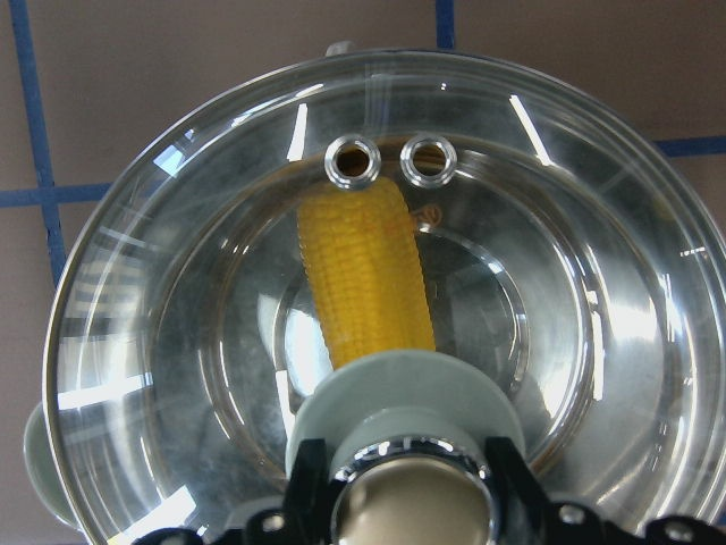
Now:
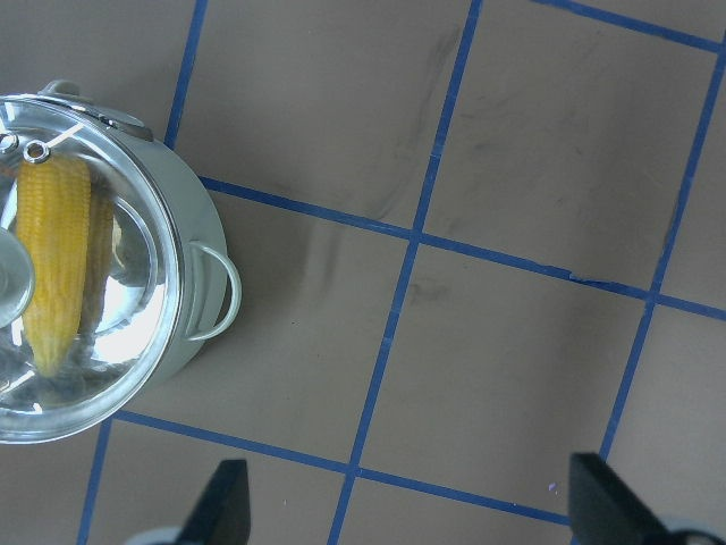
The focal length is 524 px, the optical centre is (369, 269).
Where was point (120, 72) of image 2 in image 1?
[342, 27]
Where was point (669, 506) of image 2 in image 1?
out of view
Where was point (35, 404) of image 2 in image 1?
out of view
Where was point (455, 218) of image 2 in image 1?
out of view
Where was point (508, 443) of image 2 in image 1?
out of view
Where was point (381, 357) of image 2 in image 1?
out of view
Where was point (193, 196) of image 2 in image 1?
hidden
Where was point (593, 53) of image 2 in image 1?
out of view
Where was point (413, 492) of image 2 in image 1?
out of view
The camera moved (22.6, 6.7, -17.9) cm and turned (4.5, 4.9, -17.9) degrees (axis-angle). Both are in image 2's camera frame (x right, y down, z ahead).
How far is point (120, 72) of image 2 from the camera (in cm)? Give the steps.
Match in image 1: (342, 27)
Lens distortion: small
With the camera's turn undone = (342, 27) rotated by (-4.5, -4.9, 17.9) degrees = (367, 71)
Disparity in x = 367 - 120 = 247 px
Pixels from centre = 367 - 369 = -2 px
Depth = (focal length * move right - pixels from centre * move ahead) / disparity = (524 * 22.6 - (-2) * (-17.9)) / 247 = (11842.4 - 35.8) / 247 = 11806.6 / 247 = 47.8 cm
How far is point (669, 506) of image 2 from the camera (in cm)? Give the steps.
Match in image 1: out of view, so can't triangulate
Estimated depth: about 52.5 cm
